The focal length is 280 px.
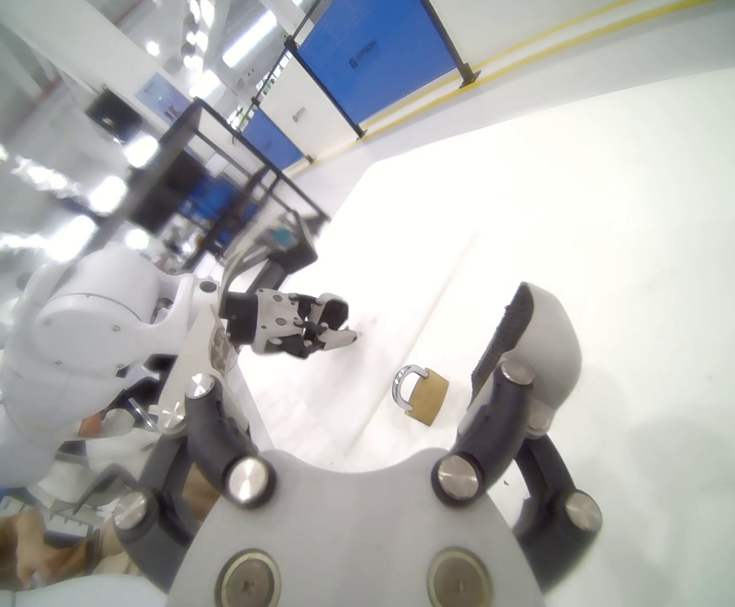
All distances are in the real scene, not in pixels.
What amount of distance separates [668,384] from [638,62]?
1669 mm

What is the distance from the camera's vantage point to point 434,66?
2.041 m

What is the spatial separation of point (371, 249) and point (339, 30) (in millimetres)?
2495

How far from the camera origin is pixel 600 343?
0.191m

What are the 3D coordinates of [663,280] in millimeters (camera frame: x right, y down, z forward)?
(208, -5, 182)

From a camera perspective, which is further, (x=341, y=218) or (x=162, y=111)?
(x=162, y=111)

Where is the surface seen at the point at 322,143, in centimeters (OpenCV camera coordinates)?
(-52.7, -173.0, 325.8)

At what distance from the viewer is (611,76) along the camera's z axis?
111.4cm

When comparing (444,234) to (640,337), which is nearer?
(640,337)

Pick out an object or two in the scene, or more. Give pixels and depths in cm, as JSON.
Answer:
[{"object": "padlock", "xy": [422, 393], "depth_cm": 24.3}]

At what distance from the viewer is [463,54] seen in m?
1.886

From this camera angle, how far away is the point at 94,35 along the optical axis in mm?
2050

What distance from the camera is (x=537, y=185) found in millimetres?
304

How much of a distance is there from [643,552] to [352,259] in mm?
469

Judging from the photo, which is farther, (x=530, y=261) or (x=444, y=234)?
(x=444, y=234)

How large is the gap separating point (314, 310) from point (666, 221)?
0.340 metres

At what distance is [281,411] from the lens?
16.29 inches

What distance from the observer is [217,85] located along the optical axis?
376.8cm
